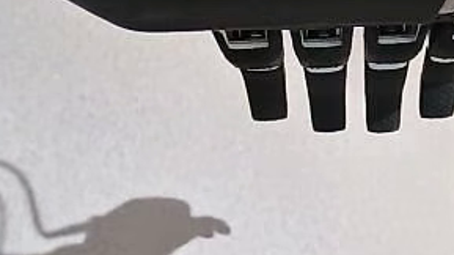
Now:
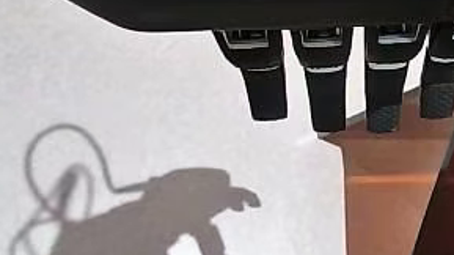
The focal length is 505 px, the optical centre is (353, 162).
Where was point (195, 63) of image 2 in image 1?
[259, 175]
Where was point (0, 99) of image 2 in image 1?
[62, 154]
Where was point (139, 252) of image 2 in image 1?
out of view
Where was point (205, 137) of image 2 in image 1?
[242, 253]
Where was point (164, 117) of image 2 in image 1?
[210, 219]
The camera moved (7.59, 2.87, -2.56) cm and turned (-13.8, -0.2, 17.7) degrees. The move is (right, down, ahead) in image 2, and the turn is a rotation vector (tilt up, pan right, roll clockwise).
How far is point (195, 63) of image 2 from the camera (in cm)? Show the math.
Match in image 1: (259, 175)
Lens distortion: small
With the camera's turn undone = (259, 175) rotated by (13.8, 0.2, -17.7) degrees = (249, 82)
Disparity in x = 249 − 195 = 54 px
Pixels from centre = 249 − 353 = -104 px
Depth = (focal length × move right − pixels from centre × move ahead) / disparity = (505 × 7.59 − (-104) × (-2.56)) / 54 = (3832.95 − 266.24) / 54 = 3566.71 / 54 = 66.1 cm
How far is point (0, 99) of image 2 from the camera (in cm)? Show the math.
Match in image 1: (62, 154)
Lens distortion: small
With the camera's turn undone = (62, 154) rotated by (13.8, 0.2, -17.7) degrees = (54, 123)
Disparity in x = 54 − 0 = 54 px
Pixels from centre = 54 − 353 = -299 px
Depth = (focal length × move right − pixels from centre × move ahead) / disparity = (505 × 7.59 − (-299) × (-2.56)) / 54 = (3832.95 − 765.44) / 54 = 3067.51 / 54 = 56.8 cm
